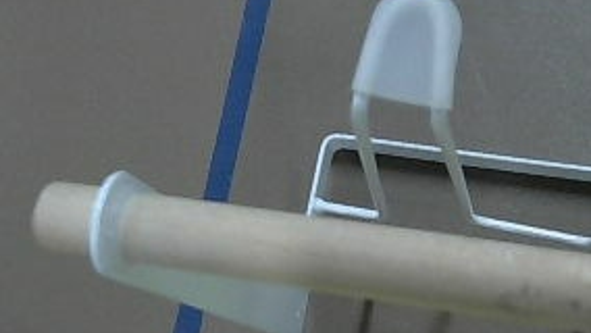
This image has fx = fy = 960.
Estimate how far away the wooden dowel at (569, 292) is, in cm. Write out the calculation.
Actual span ≈ 1.3 cm
Opposite edges: (565, 327), (575, 253)
Span in the image = √((575 - 565)² + (327 - 253)²) = 75 px
Depth = focal length × actual span / span in the image = 960 × 1.3 / 75 = 16.6 cm
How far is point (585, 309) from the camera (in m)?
0.161
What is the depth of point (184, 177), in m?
0.368
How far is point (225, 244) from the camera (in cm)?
17.5
